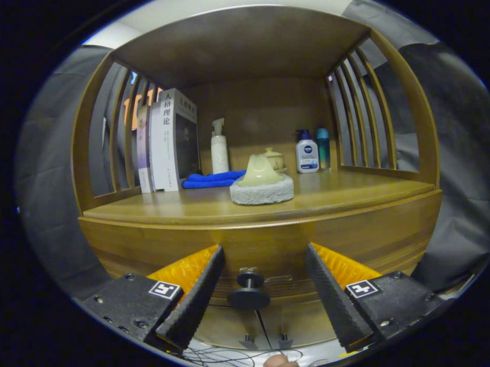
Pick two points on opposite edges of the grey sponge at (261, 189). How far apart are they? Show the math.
True size ~ 6.8 cm
Opposite edges: (230, 194), (293, 186)
Apparent size = sqrt((293 - 230)**2 + (194 - 186)**2) = 64 px
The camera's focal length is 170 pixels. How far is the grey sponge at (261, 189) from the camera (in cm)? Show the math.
Depth = focal length * true size / apparent size = 170 * 6.8 / 64 = 18.1 cm
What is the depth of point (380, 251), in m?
0.15
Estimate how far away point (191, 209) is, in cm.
17.6
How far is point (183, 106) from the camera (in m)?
0.34
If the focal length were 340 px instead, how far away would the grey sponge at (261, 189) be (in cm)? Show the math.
Depth = focal length * true size / apparent size = 340 * 6.8 / 64 = 36.1 cm
